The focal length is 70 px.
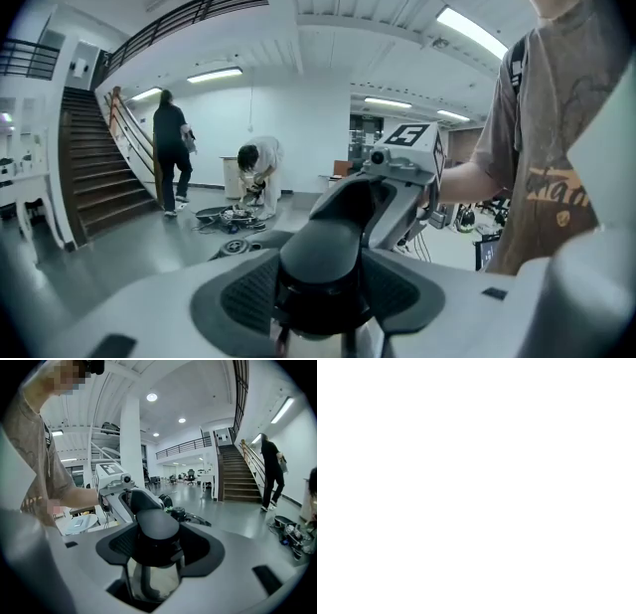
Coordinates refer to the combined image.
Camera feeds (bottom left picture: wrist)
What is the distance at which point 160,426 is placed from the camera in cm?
544.5

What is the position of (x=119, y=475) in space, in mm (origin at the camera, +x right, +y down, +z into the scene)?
(-102, -27, 182)

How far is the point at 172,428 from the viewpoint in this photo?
5.728 meters

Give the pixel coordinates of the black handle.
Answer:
(157, 528)

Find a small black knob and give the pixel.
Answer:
[177, 513]

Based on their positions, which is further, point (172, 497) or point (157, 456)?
point (157, 456)

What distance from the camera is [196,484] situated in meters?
4.889

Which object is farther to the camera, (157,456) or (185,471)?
(157,456)

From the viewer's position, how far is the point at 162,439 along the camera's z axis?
724.0cm

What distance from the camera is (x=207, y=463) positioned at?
493.5 centimetres

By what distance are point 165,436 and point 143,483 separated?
7664 millimetres

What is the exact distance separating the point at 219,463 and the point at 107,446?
9.100ft

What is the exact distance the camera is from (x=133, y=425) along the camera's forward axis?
3.038 ft

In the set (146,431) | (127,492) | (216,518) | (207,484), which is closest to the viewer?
(127,492)

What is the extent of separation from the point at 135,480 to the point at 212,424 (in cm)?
764.9

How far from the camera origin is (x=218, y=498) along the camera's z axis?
1.772 m

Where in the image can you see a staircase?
(238, 479)

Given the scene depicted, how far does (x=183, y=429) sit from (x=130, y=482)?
26.009 feet

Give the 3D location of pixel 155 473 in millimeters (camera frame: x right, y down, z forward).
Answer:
(-269, -1288, 7748)

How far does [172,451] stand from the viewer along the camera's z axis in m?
6.742

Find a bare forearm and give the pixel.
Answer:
[74, 497]

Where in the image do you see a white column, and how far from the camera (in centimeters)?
(131, 444), 94.6 centimeters
